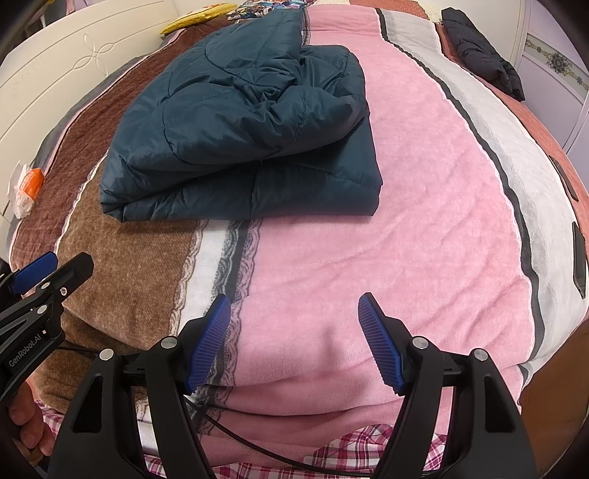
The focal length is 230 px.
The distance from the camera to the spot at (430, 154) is 0.283 metres.
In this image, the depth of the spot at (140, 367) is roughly 0.062 metres.
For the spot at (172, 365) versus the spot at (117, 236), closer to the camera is the spot at (172, 365).
